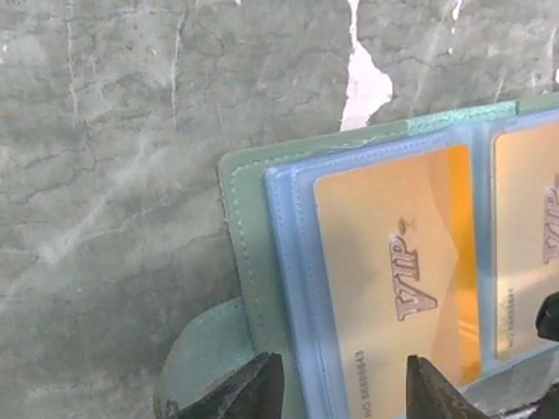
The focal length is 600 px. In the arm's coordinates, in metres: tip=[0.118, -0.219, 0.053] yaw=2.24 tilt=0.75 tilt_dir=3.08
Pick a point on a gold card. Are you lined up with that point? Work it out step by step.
Gold card: at (396, 217)
Where the gripper would land if it went straight down: (296, 316)
Gap right in the picture ≈ 0.028 m
Gap up in the picture ≈ 0.031 m
Picture right, in the arm's axes = (cos(yaw), sin(yaw)) = (cos(2.24), sin(2.24)) = (-0.620, 0.784)
Picture up, in the arm's axes = (-sin(yaw), cos(yaw)) = (-0.784, -0.620)
Move = gap right × picture right + gap up × picture up = 0.028 × (-0.620, 0.784) + 0.031 × (-0.784, -0.620) = (-0.042, 0.003) m
New position = tip + move = (0.118, -0.219) + (-0.042, 0.003) = (0.076, -0.216) m
Distance to move = √((-0.042)² + 0.003²) = 0.042 m
Lined up (within 0.02 m)? 0.042 ≥ 0.02, so no
